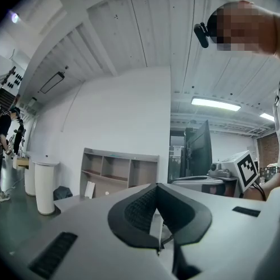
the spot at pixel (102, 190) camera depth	937 millimeters.
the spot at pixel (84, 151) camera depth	990 millimeters.
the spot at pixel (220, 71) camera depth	884 millimeters.
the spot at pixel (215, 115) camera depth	2052 millimeters.
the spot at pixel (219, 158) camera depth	2566 millimeters.
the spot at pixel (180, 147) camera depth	3307 millimeters.
